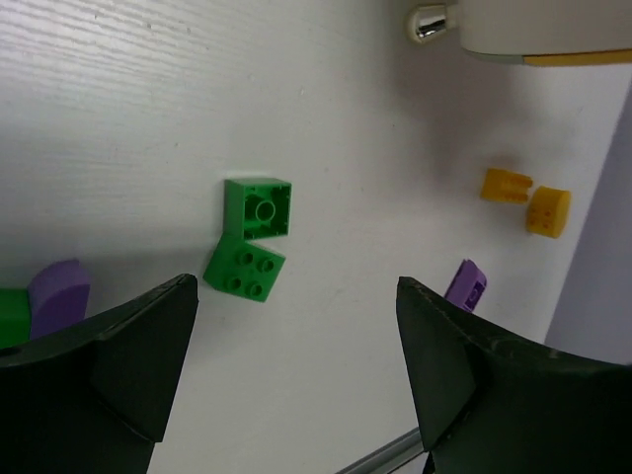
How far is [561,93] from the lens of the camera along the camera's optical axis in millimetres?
449

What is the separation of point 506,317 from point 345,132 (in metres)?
0.422

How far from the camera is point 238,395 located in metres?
0.279

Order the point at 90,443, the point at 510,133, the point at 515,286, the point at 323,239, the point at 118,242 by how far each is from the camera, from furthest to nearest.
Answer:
the point at 515,286 > the point at 510,133 > the point at 323,239 > the point at 118,242 > the point at 90,443

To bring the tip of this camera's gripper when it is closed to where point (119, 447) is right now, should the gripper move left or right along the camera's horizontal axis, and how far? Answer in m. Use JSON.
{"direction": "left", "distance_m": 0.039}

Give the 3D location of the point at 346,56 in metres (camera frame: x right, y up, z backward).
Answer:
(0.024, 0.118, -0.248)

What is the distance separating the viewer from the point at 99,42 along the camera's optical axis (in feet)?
0.546

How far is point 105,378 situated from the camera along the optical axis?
84 mm

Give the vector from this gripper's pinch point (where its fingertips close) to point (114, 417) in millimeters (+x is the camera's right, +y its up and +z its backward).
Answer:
(-39, -24, 62)

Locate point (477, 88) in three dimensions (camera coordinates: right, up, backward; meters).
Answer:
(0.151, 0.136, -0.344)

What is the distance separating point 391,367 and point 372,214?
0.179 m

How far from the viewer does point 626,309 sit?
0.647m

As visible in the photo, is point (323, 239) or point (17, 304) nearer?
point (17, 304)

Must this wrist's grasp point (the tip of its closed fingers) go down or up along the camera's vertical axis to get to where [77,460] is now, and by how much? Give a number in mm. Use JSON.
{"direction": "down", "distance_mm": 28}

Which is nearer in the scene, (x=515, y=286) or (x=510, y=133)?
(x=510, y=133)

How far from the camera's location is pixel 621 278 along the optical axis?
648mm

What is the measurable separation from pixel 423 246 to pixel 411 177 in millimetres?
75

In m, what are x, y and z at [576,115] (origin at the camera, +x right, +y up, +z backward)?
(0.343, 0.161, -0.492)

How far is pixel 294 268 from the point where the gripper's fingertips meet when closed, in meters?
0.126

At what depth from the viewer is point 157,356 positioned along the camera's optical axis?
0.366 ft

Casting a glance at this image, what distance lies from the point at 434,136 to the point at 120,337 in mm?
302

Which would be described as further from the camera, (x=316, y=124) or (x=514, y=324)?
(x=514, y=324)

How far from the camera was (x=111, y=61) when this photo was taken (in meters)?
0.171

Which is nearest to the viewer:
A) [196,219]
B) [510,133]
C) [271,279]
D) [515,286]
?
[196,219]

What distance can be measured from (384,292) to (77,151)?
0.861ft

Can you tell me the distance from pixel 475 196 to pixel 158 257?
1.045 feet

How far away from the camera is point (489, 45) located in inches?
8.27
